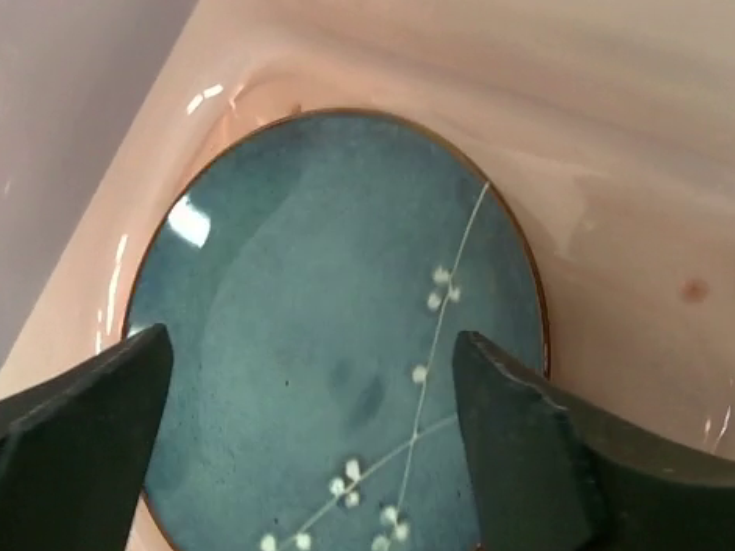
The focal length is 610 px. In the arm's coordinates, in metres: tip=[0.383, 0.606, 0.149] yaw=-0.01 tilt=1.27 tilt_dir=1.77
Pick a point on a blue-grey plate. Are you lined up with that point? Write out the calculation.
Blue-grey plate: at (336, 362)
Where the gripper would land if it went straight down: (438, 384)
Gap right in the image ≈ -0.042 m
Gap up in the image ≈ 0.012 m
Image right, in the arm's axes = (cos(yaw), sin(yaw)) = (cos(-0.01), sin(-0.01)) = (1.000, -0.010)
Image up, in the arm's axes = (-sin(yaw), cos(yaw)) = (0.010, 1.000)
Move = gap right · image right + gap up · image up = -0.042 · (1.000, -0.010) + 0.012 · (0.010, 1.000) = (-0.042, 0.012) m
Goal = tip + move = (0.383, 0.606) + (-0.042, 0.012) = (0.341, 0.618) m
Length of the move = √((-0.042)² + 0.012²) = 0.044 m
Lined up (within 0.02 m)? 0.044 ≥ 0.02, so no
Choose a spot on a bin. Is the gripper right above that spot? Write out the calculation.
Bin: at (39, 97)
Where the gripper would land if it went straight down: (438, 384)
Gap right in the image ≈ -0.218 m
Gap up in the image ≈ 0.174 m
Image right, in the arm's axes = (cos(yaw), sin(yaw)) = (cos(-0.01), sin(-0.01)) = (1.000, -0.010)
Image up, in the arm's axes = (-sin(yaw), cos(yaw)) = (0.010, 1.000)
Move = gap right · image right + gap up · image up = -0.218 · (1.000, -0.010) + 0.174 · (0.010, 1.000) = (-0.216, 0.176) m
Goal = tip + move = (0.383, 0.606) + (-0.216, 0.176) = (0.167, 0.782) m
Length of the move = √((-0.216)² + 0.176²) = 0.279 m
Lined up (within 0.02 m)? 0.279 ≥ 0.02, so no
